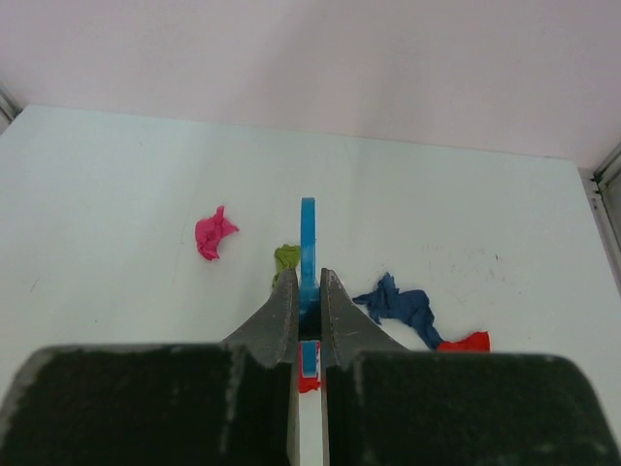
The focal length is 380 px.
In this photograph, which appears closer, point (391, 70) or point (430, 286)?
point (430, 286)

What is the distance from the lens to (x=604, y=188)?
2.257 ft

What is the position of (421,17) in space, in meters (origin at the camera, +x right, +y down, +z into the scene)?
(0.158, -0.308, 0.542)

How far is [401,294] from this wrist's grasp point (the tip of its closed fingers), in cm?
41.4

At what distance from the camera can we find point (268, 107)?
2.335 feet

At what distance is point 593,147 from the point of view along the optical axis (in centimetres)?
67.2

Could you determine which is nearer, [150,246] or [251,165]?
[150,246]

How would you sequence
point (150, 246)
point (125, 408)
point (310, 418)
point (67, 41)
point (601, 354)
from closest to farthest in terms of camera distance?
point (125, 408) → point (310, 418) → point (601, 354) → point (150, 246) → point (67, 41)

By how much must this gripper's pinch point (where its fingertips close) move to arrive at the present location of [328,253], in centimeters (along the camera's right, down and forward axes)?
(2.7, 1.6, 43.6)

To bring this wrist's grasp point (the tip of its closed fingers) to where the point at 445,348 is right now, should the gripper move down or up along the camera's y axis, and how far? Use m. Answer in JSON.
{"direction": "down", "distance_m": 0.135}

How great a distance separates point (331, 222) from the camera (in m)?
0.619

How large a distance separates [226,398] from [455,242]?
61.0 cm

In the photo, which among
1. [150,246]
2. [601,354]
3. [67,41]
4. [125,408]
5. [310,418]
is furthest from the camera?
[67,41]

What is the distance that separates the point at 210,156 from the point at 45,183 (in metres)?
0.294

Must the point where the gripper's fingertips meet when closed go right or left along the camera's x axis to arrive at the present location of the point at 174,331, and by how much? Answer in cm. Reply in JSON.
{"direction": "left", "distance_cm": 18.7}

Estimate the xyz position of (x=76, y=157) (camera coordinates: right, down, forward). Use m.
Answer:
(-0.443, -0.140, 0.710)

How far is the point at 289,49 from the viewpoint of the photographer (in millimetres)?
610

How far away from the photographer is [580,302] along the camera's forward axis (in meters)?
0.536

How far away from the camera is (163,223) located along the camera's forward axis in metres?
0.622

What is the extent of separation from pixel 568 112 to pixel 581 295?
1.004 ft

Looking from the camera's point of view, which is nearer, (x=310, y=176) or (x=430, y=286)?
(x=430, y=286)

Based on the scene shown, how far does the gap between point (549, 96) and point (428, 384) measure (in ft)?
2.381

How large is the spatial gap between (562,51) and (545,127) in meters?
0.140

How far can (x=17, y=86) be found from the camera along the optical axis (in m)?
0.766

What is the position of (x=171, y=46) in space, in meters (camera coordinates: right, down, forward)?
(-0.237, -0.314, 0.637)

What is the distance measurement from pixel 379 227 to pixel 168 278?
33.5cm

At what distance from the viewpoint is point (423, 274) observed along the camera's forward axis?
22.21 inches
